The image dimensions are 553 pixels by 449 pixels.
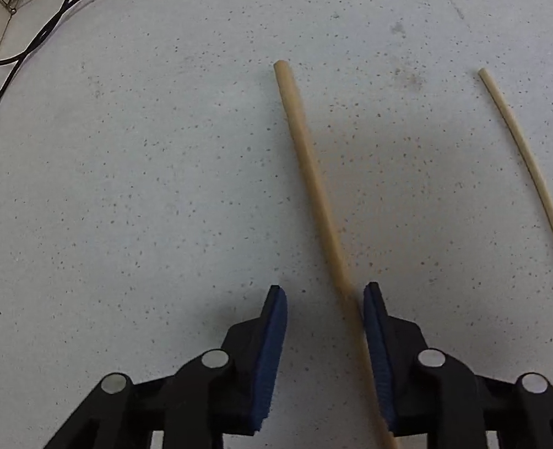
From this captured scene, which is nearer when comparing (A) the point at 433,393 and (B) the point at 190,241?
(A) the point at 433,393

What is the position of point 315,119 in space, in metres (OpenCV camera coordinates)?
(0.016, -0.045, 0.141)

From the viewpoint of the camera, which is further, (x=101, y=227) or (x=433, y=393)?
(x=101, y=227)

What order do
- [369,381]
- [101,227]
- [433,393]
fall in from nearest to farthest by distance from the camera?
[433,393] < [369,381] < [101,227]

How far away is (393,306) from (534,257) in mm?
70

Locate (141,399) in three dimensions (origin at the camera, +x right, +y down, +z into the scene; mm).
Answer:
(-34, 42, 70)

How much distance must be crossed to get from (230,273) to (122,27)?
0.162 metres

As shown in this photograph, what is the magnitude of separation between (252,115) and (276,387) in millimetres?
116

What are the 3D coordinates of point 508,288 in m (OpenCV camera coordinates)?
(0.098, 0.029, 0.119)

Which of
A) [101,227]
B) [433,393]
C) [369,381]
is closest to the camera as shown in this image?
[433,393]

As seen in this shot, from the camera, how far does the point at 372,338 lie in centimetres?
10.0

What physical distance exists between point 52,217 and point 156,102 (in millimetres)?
84

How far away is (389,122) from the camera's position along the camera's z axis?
0.446 feet

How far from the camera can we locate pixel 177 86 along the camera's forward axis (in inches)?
6.03

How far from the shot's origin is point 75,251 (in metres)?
0.149

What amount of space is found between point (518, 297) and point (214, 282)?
131mm

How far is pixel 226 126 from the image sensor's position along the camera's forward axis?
5.75 inches

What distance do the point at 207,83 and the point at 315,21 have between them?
0.063 m

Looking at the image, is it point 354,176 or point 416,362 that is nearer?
point 416,362

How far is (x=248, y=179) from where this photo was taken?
0.141 metres

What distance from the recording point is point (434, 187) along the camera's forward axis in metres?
0.129

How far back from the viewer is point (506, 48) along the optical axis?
0.436 ft

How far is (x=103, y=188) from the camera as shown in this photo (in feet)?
0.495
